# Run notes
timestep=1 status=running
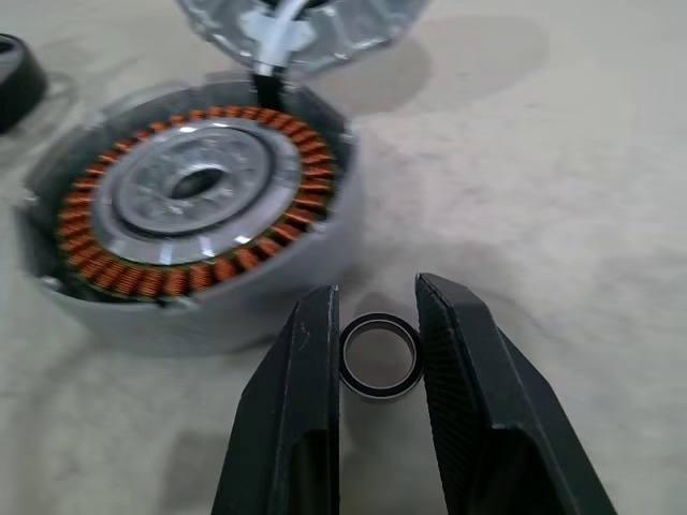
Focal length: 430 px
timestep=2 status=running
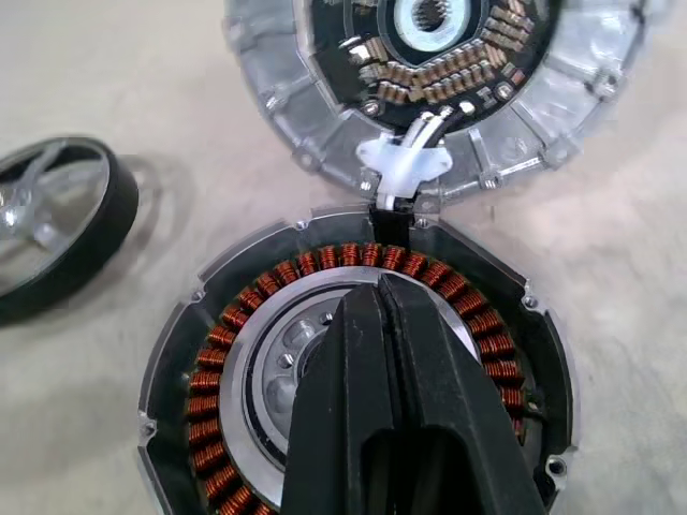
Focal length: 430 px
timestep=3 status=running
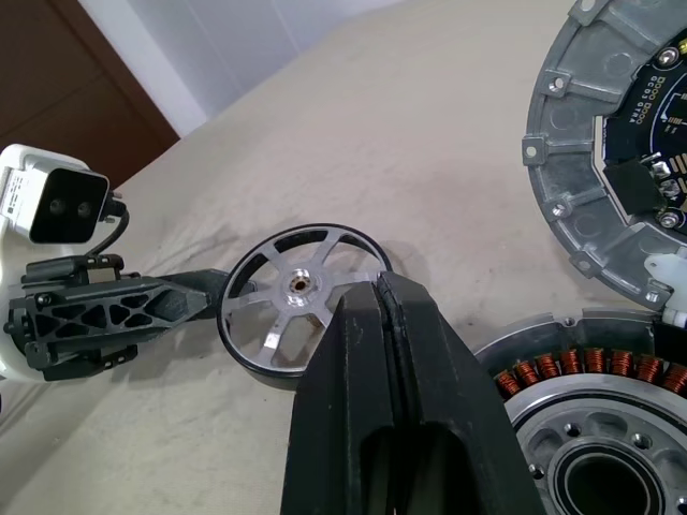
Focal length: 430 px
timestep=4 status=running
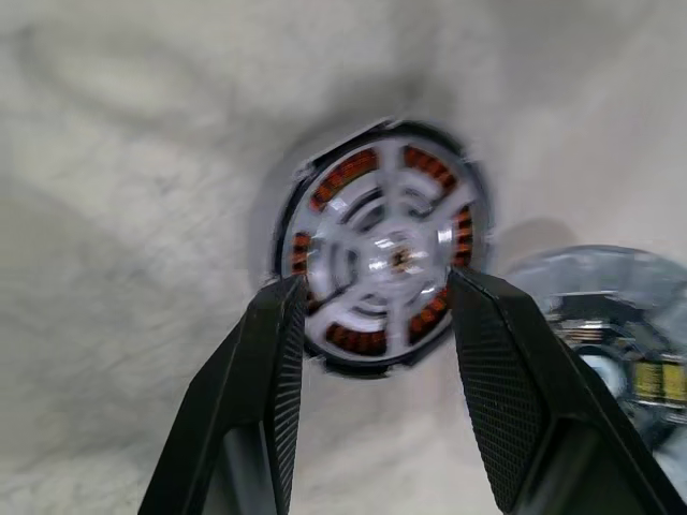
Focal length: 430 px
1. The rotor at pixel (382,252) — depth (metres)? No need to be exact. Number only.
0.14
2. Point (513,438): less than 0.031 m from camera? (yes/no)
no
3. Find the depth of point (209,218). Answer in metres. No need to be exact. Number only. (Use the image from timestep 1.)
0.11
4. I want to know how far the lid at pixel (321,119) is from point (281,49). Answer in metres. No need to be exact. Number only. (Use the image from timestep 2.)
0.02
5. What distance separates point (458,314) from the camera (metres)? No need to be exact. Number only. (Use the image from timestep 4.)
0.10
